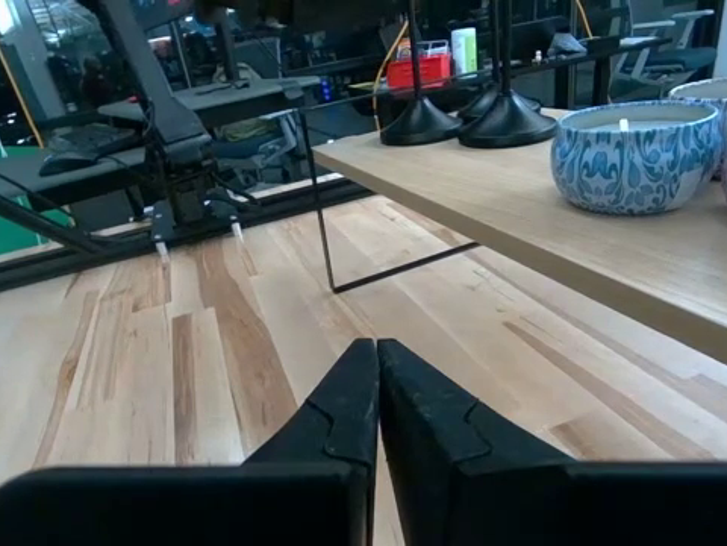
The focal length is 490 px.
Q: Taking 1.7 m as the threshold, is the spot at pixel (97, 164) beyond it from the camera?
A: No.
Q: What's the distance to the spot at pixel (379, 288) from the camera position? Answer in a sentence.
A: Judging by eye, the spot at pixel (379, 288) is 0.494 m from the camera.
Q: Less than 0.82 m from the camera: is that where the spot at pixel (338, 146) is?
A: Yes.
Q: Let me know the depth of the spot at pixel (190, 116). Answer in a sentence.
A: The distance between the camera and the spot at pixel (190, 116) comes out to 0.654 m.
